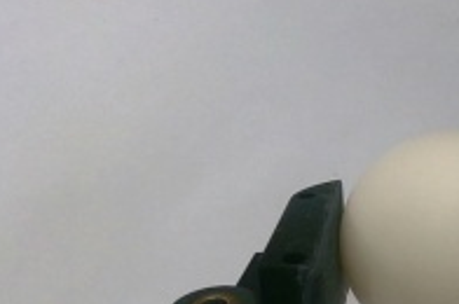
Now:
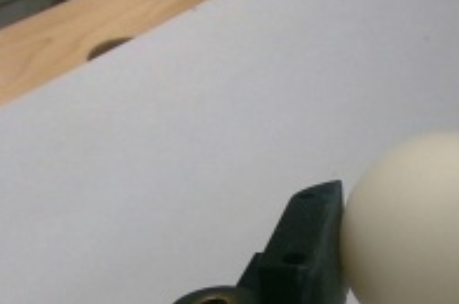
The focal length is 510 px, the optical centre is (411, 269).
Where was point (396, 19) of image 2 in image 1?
out of view
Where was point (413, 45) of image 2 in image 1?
out of view
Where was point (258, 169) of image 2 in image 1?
[25, 177]
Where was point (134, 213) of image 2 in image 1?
out of view
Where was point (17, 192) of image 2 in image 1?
out of view
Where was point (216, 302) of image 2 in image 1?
on the gripper
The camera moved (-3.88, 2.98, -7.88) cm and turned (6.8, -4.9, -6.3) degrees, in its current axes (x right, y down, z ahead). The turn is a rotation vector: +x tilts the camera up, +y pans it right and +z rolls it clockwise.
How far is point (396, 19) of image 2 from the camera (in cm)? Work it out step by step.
Match in image 1: out of view, so can't triangulate
Estimated depth ~ 39.9 cm
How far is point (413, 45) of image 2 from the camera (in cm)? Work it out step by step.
Match in image 1: out of view, so can't triangulate
Estimated depth ~ 38.1 cm
